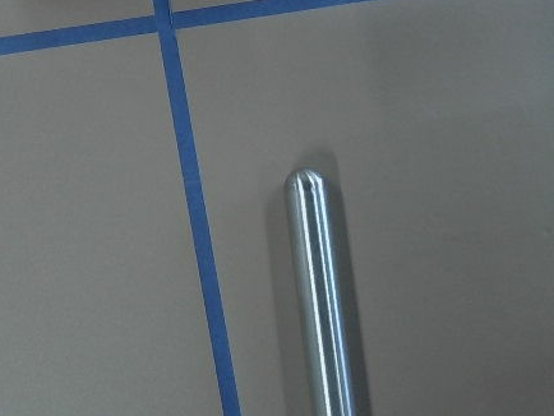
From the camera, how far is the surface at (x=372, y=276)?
About 35.6 cm
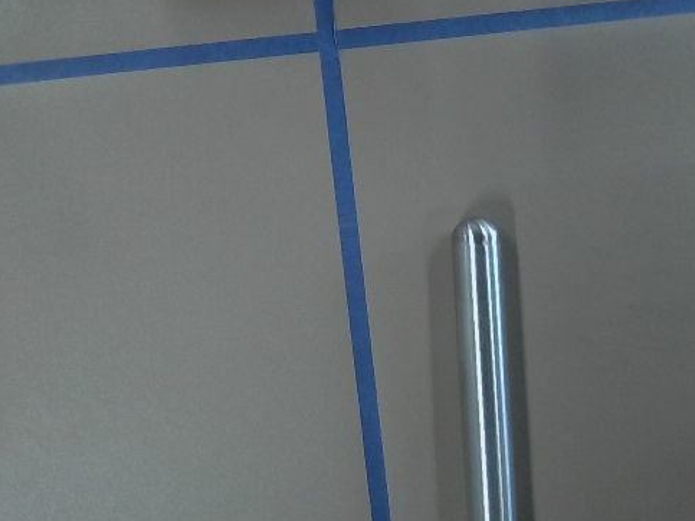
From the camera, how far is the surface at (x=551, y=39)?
About 33.2 cm
